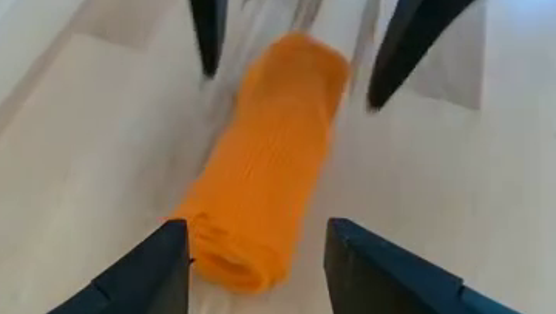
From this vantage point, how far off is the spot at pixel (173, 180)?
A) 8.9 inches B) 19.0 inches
A) 8.9 inches
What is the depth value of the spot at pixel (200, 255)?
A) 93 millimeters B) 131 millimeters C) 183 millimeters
C) 183 millimeters
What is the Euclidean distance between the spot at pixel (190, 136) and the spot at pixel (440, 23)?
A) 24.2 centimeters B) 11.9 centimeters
B) 11.9 centimeters
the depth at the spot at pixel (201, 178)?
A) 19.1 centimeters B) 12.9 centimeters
A) 19.1 centimeters
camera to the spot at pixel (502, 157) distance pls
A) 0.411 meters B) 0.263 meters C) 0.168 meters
B) 0.263 meters
